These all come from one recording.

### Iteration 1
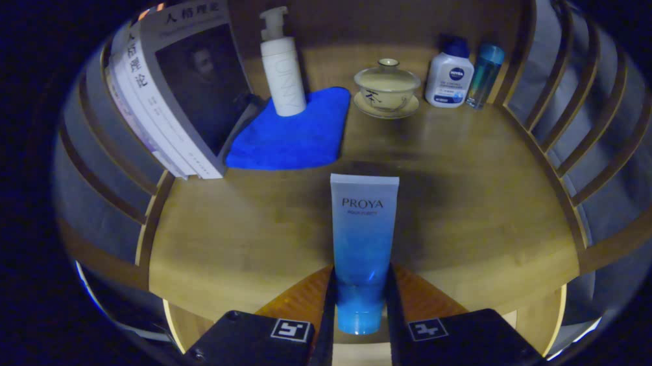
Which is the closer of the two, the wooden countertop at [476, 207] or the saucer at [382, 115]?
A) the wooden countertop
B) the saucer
A
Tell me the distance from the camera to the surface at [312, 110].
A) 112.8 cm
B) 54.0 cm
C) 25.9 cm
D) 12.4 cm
C
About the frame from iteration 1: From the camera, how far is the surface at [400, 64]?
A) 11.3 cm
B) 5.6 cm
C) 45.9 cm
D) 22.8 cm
D

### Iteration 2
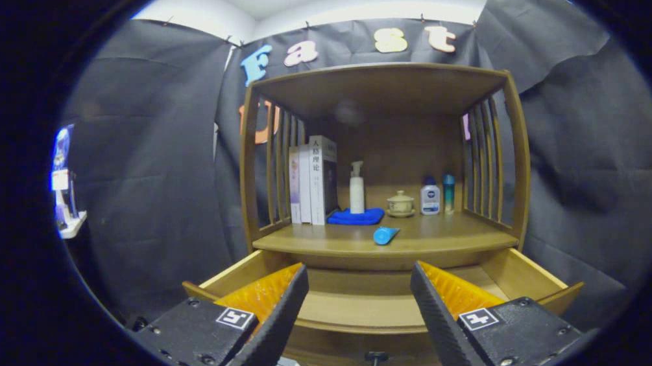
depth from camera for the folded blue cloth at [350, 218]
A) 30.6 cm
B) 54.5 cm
B
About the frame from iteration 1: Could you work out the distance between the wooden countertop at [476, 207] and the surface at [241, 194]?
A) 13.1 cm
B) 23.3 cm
B
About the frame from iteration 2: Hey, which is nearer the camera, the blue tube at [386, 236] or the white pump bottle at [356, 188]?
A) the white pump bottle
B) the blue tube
B
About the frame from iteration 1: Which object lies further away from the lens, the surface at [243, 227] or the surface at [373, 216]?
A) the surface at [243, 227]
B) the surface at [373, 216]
A
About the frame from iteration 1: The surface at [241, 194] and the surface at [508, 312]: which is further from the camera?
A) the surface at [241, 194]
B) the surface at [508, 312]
A
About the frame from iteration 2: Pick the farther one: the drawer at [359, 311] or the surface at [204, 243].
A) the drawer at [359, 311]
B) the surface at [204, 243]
B
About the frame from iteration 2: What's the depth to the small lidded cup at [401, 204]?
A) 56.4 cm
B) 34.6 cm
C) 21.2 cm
A
